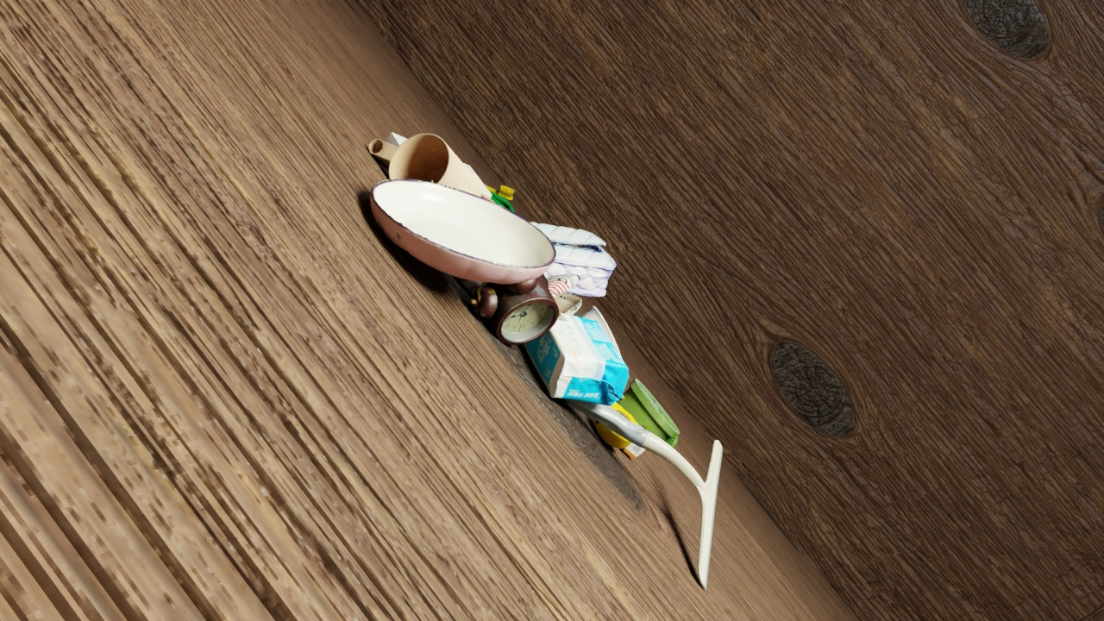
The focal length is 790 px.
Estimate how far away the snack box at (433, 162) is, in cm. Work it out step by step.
Opposite edges: (388, 172), (491, 194)
Actual span ≈ 15.5 cm
Span in pixels = √((491 - 388)² + (194 - 172)²) = 105 px
Distance = focal length × actual span / span in pixels = 790 × 15.5 / 105 = 116.6 cm
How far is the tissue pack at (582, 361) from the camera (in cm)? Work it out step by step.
Opposite edges: (561, 314), (606, 404)
Actual span ≈ 11.9 cm
Span in pixels = √((606 - 561)² + (404 - 314)²) = 101 px
Distance = focal length × actual span / span in pixels = 790 × 11.9 / 101 = 93.1 cm
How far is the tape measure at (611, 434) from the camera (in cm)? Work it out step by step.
Opposite edges: (596, 422), (624, 449)
Actual span ≈ 4.9 cm
Span in pixels = √((624 - 596)² + (449 - 422)²) = 39 px
Distance = focal length × actual span / span in pixels = 790 × 4.9 / 39 = 99.3 cm
